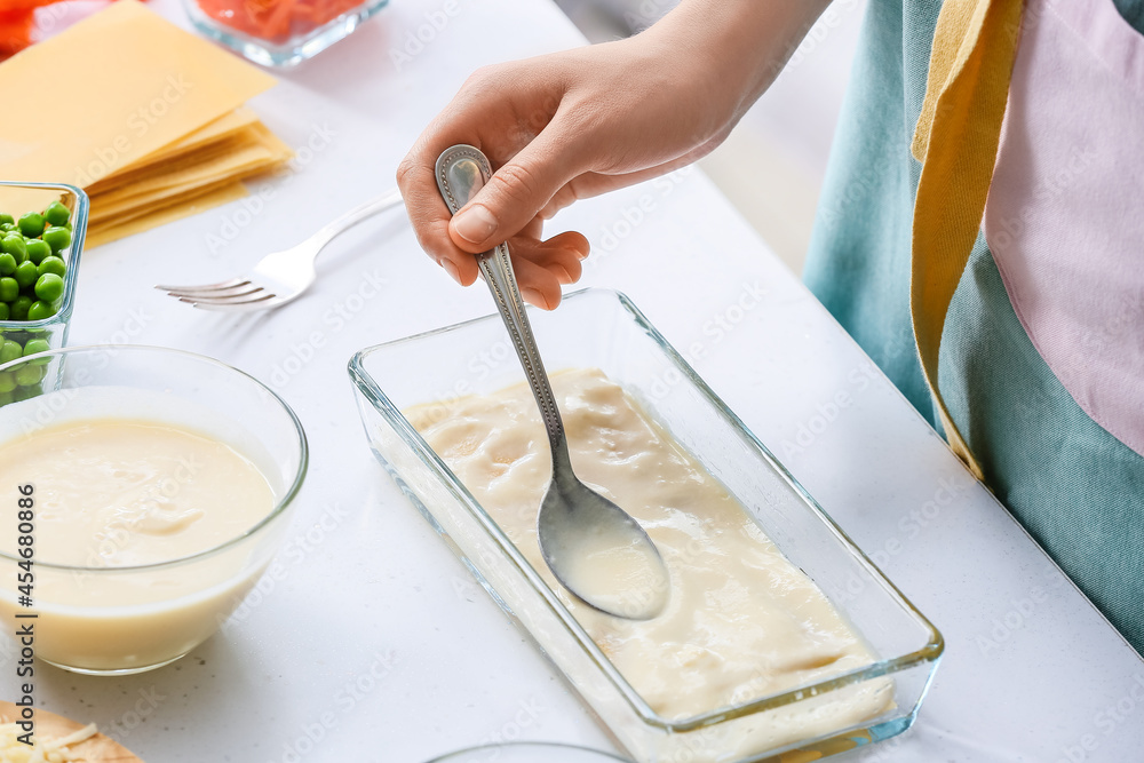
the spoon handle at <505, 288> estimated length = 127 mm
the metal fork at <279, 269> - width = 22 mm
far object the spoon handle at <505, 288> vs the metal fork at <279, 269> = the metal fork
